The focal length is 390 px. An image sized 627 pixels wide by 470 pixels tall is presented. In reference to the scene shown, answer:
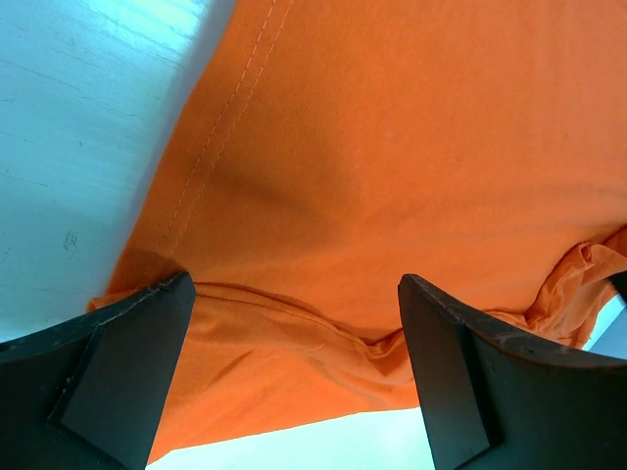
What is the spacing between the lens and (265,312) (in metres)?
0.18

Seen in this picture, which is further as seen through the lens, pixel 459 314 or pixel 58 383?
pixel 459 314

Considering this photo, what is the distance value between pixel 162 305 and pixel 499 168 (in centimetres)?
20.1

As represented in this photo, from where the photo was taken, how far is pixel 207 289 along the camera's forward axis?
6.20 inches

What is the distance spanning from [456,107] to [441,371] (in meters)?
0.13

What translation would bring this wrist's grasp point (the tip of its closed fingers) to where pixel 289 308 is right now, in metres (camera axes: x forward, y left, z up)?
(0.038, 0.003, -0.017)

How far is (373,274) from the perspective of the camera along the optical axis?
212mm

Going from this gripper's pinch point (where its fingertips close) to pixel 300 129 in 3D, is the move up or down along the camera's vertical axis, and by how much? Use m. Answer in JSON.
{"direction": "up", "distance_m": 0.057}

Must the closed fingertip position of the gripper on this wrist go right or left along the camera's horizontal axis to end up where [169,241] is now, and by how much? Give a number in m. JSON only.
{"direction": "left", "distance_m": 0.043}

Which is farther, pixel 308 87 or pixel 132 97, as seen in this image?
pixel 308 87

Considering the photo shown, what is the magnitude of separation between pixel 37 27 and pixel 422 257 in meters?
0.20

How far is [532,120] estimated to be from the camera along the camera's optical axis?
0.22m

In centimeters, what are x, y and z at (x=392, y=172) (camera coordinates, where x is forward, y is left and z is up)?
(18.1, -4.0, 3.1)

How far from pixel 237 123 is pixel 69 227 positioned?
0.205 feet

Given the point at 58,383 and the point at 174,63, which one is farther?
the point at 174,63

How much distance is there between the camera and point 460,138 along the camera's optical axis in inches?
7.75

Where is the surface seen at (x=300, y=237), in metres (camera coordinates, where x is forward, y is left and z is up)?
(0.164, 0.002, 0.001)

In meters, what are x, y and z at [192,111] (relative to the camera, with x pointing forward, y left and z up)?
(0.121, 0.036, 0.040)

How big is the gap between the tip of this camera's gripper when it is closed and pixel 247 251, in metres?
0.02

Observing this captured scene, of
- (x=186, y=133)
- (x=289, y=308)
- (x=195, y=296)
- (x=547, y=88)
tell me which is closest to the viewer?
(x=186, y=133)

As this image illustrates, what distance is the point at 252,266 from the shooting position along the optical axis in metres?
0.16

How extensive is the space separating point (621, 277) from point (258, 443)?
0.40 metres

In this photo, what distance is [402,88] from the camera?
160 mm

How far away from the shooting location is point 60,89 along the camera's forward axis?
0.326 ft

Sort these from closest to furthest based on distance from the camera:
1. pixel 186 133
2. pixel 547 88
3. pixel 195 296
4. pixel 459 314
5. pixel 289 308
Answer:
pixel 459 314 → pixel 186 133 → pixel 195 296 → pixel 289 308 → pixel 547 88

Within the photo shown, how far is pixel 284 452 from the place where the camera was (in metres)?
0.26

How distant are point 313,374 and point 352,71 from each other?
16.6 centimetres
